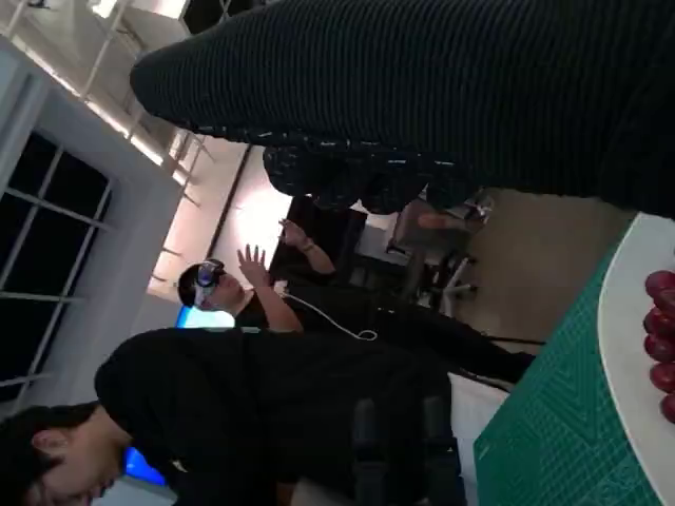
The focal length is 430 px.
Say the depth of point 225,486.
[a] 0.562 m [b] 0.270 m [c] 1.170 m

[a]

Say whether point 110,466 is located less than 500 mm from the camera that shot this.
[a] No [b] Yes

[a]

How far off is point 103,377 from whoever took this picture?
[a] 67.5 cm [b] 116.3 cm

[a]

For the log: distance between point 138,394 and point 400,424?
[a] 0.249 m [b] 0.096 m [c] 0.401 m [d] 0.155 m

[c]

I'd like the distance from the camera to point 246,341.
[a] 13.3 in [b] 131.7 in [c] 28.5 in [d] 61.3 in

[c]

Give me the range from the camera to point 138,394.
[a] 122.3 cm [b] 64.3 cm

[b]

